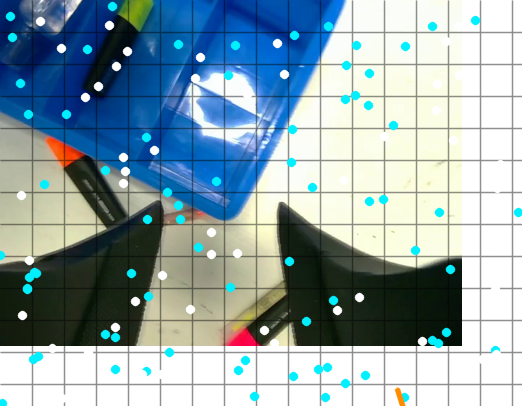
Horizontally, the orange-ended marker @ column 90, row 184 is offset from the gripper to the left.
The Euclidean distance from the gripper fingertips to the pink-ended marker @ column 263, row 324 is 8 inches.
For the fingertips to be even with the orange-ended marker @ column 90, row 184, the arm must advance 3 inches.
